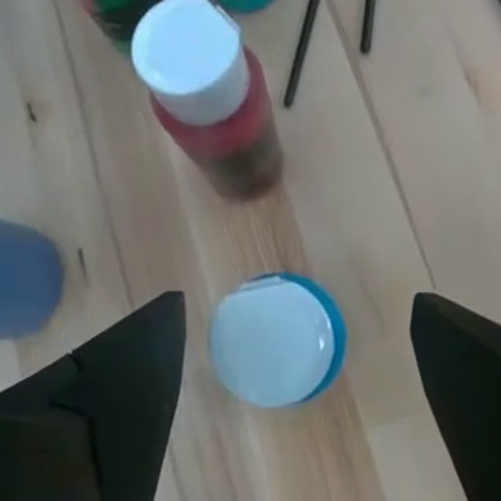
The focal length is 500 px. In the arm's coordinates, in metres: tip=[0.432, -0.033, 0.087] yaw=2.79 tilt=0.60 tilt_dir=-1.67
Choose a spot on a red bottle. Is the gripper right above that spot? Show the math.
Red bottle: pixel (209, 92)
Spot straight below the gripper: (312, 315)
Offset right in the image ~ -0.024 m
Offset up in the image ~ 0.053 m
Image right, in the arm's axes = (cos(yaw), sin(yaw)) = (cos(2.79), sin(2.79)) = (-0.939, 0.344)
Image up, in the arm's axes = (-sin(yaw), cos(yaw)) = (-0.344, -0.939)
Move = offset right * image right + offset up * image up = -0.024 * (-0.939, 0.344) + 0.053 * (-0.344, -0.939) = (0.004, -0.058) m
New position = tip + move = (0.432, -0.033) + (0.004, -0.058) = (0.436, -0.091) m
Distance to move = sqrt(0.004**2 + (-0.058)**2) = 0.058 m
Lined up (within 0.02 m)? 0.058 >= 0.02, so no
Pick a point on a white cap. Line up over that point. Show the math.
White cap: pixel (276, 337)
Spot straight below the gripper: (312, 315)
Offset right in the image ~ -0.008 m
Offset up in the image ~ -0.005 m
Image right, in the arm's axes = (cos(yaw), sin(yaw)) = (cos(2.79), sin(2.79)) = (-0.939, 0.344)
Image up, in the arm's axes = (-sin(yaw), cos(yaw)) = (-0.344, -0.939)
Move = offset right * image right + offset up * image up = -0.008 * (-0.939, 0.344) + (-0.005) * (-0.344, -0.939) = (0.009, 0.002) m
New position = tip + move = (0.432, -0.033) + (0.009, 0.002) = (0.441, -0.031) m
Distance to move = sqrt(0.009**2 + 0.002**2) = 0.009 m
Lined up before the move (within 0.02 m)? 0.009 < 0.02, so yes
